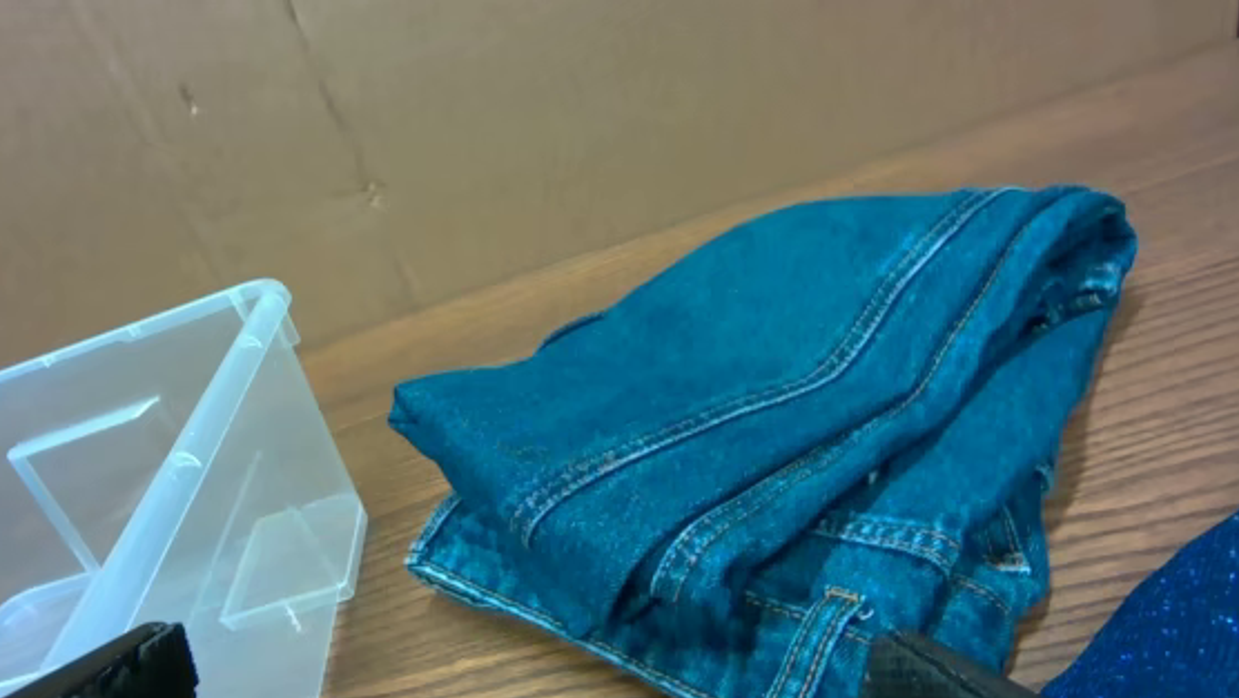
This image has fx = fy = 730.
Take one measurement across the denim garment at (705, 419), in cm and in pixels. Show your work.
Physical span: about 21.2 cm
Endpoints: (503, 366), (1039, 508)
Apparent span = sqrt((1039 - 503)^2 + (508 - 366)^2) = 554 px
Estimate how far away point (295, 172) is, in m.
0.567
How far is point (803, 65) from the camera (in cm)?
54.7
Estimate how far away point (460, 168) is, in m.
0.572
